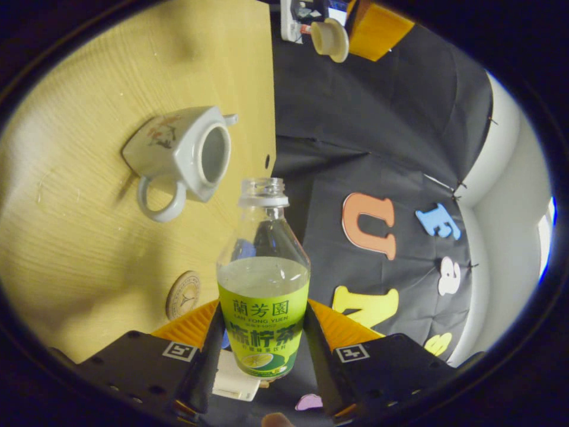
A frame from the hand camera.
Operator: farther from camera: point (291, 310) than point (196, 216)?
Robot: No
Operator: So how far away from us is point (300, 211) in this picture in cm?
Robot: Around 76.3 cm
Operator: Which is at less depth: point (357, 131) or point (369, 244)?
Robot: Point (369, 244)
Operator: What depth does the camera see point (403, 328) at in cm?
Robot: Around 54.5 cm
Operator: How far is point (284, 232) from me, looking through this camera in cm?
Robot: Around 10.8 cm
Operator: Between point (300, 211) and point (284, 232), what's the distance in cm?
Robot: Around 65.9 cm
